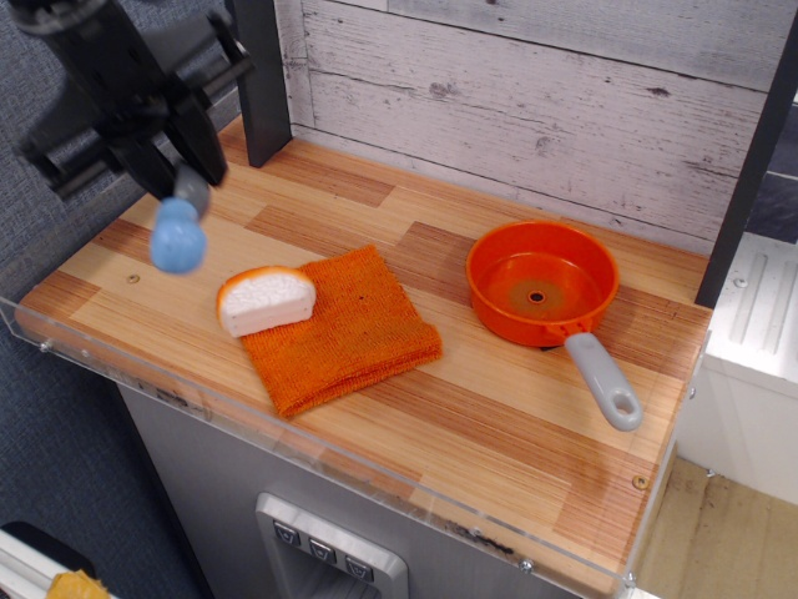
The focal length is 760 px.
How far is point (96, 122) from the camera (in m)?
0.305
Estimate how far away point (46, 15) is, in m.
0.269
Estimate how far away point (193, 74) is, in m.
0.335
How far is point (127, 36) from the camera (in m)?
0.290
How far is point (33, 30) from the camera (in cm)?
26.7
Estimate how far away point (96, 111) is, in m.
0.308
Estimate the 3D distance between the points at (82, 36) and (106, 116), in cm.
3.5
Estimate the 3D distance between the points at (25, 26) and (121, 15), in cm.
3.3
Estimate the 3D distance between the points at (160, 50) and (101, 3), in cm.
5.1
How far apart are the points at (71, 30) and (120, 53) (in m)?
0.026
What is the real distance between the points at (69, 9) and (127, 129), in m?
0.065
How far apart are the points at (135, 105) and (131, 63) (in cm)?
1.7
